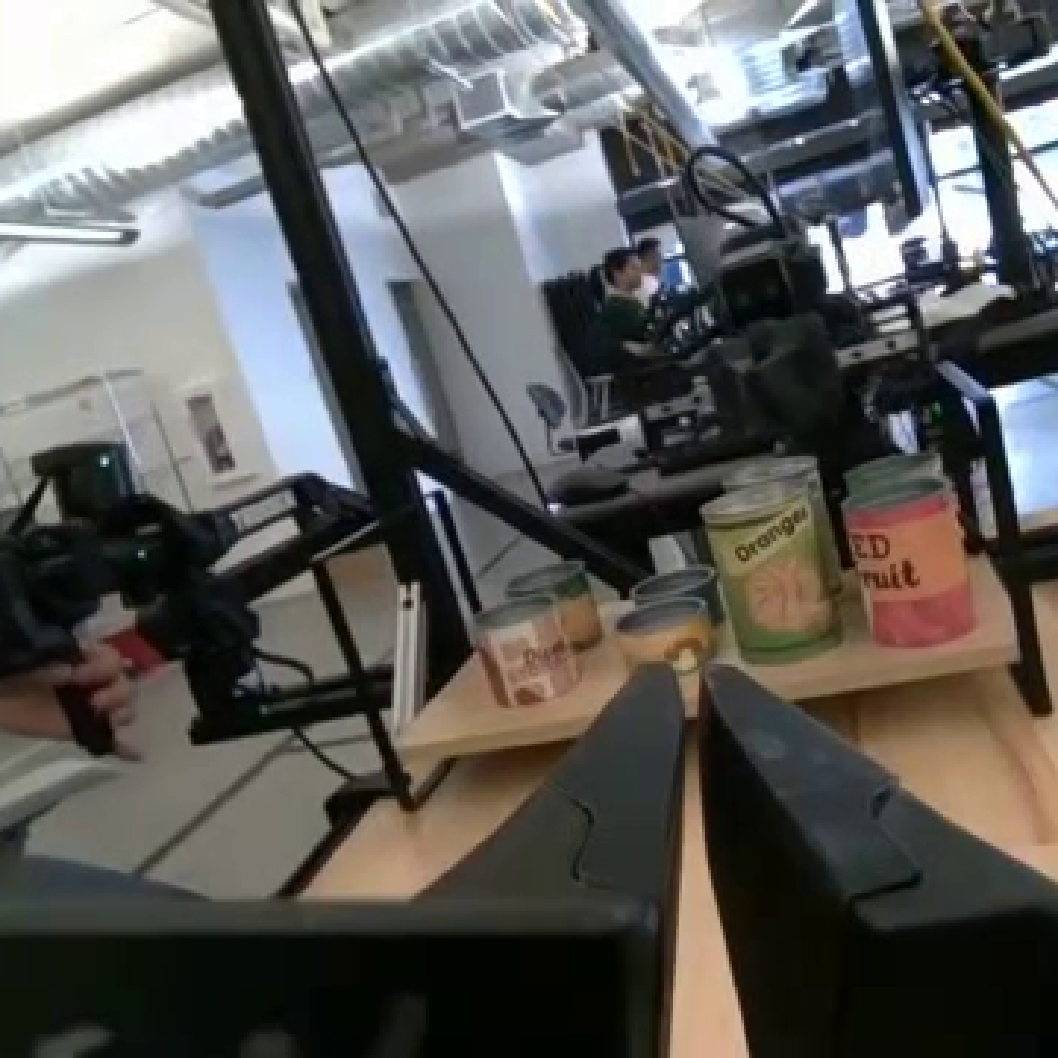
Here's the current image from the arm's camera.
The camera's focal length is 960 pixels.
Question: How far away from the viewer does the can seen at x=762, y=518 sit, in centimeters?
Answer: About 56.4 cm

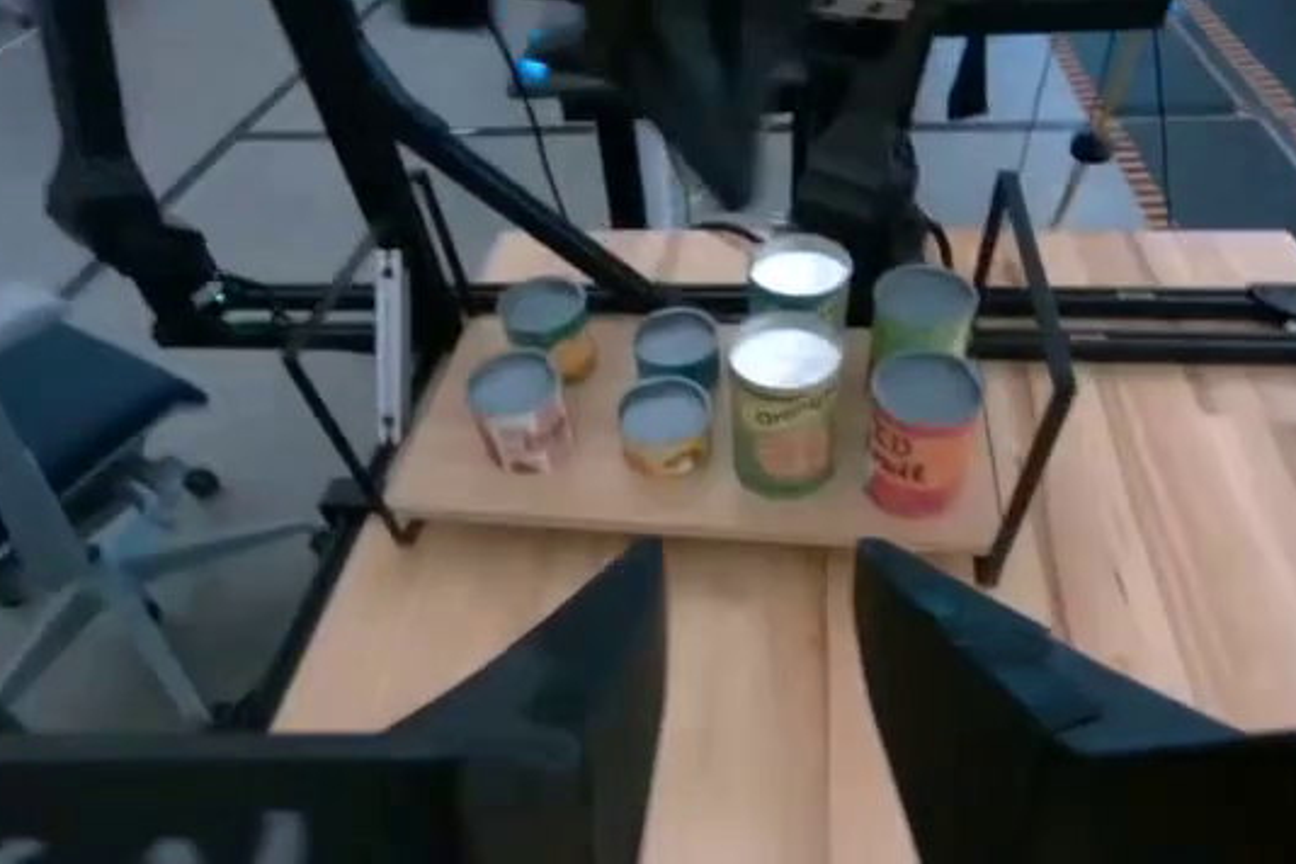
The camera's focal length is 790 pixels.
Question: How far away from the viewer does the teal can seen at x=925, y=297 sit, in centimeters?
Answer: About 51.2 cm

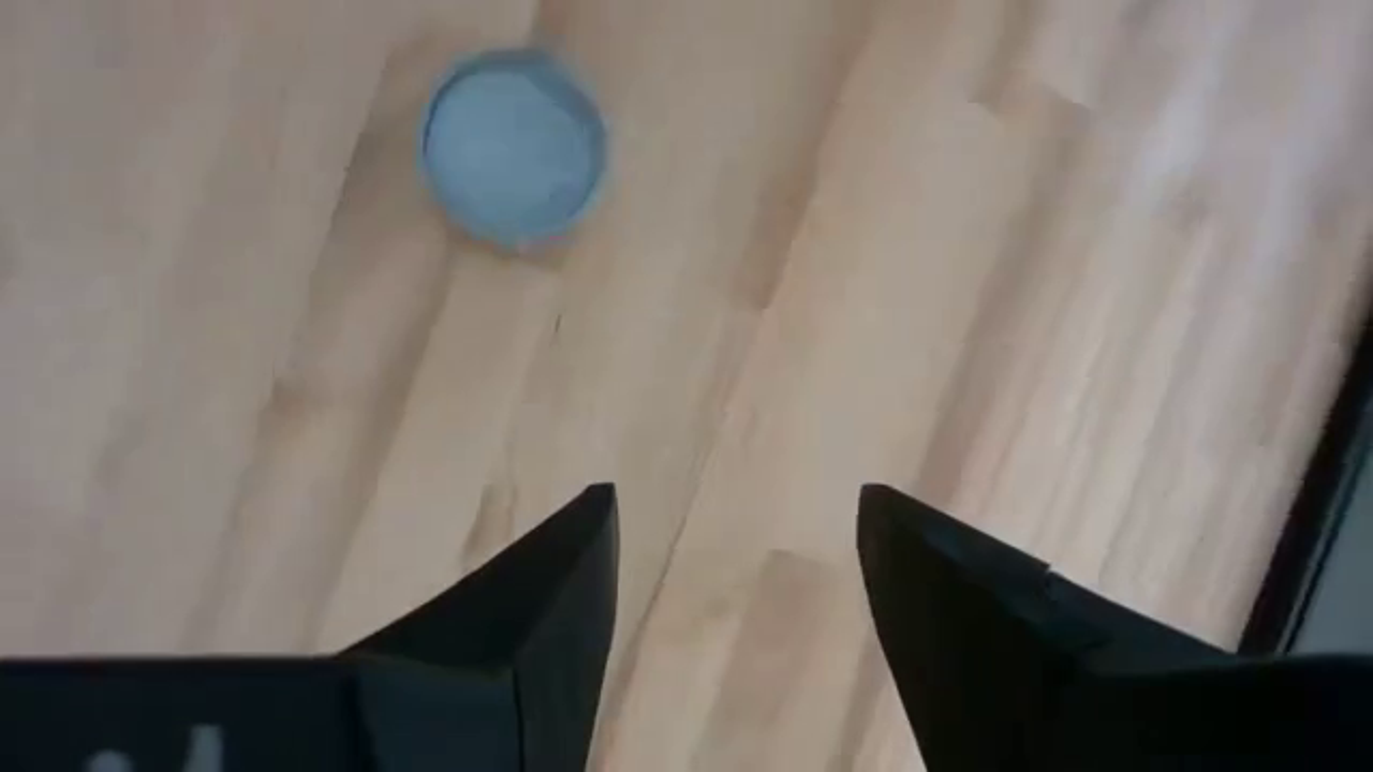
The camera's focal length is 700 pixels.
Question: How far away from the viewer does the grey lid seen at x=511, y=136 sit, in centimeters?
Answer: About 28.4 cm

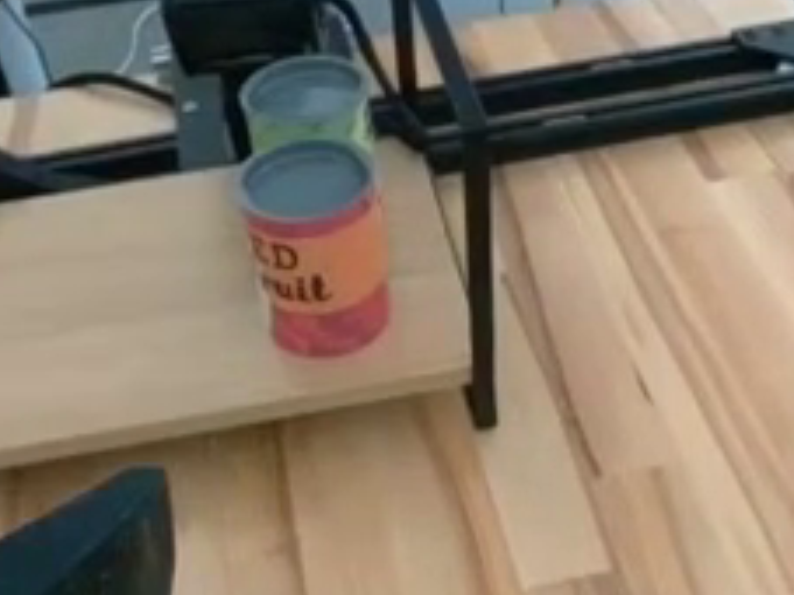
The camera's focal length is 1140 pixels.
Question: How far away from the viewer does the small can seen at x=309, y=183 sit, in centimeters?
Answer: About 52.2 cm

